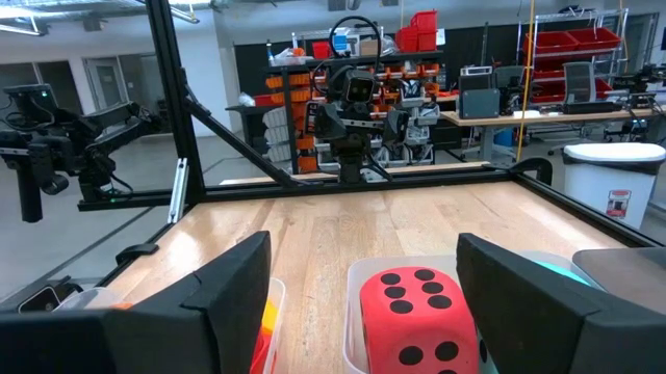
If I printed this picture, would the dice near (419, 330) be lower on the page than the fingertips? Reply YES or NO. YES
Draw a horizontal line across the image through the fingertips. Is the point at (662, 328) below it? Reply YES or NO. YES
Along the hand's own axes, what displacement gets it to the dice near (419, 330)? right: 4.7 centimetres, then down: 11.5 centimetres, then forward: 8.3 centimetres
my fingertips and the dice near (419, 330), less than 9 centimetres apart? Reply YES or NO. NO
